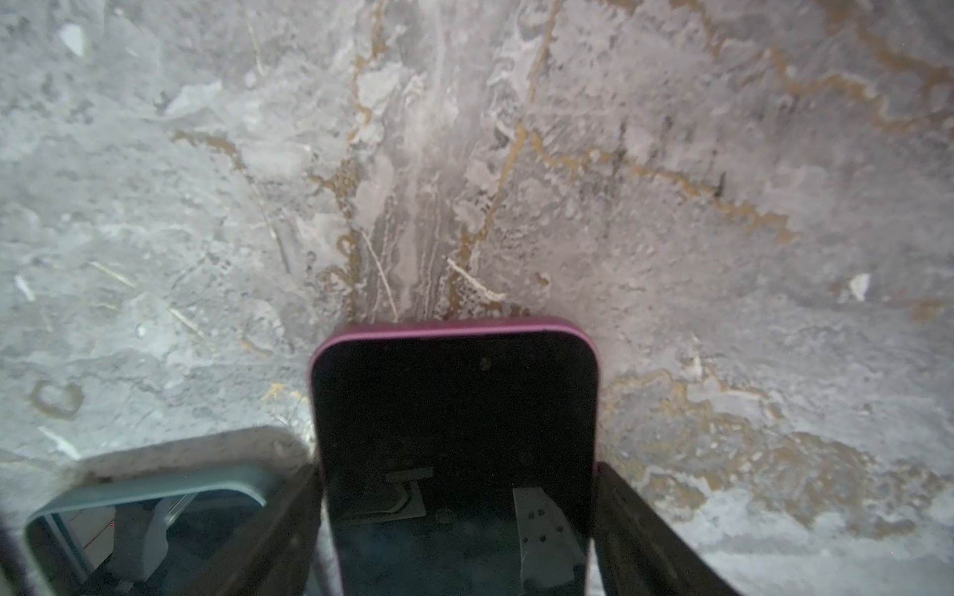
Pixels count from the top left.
As the image shows it, is the teal-rimmed phone seen at (144, 515) left or right of the pink-rimmed phone seen at (453, 412)?
A: left
B: right
A: left
In screen terms, is the pink-rimmed phone seen at (453, 412) up or down from the teal-rimmed phone seen at (144, 515)?
A: down
B: up
B: up
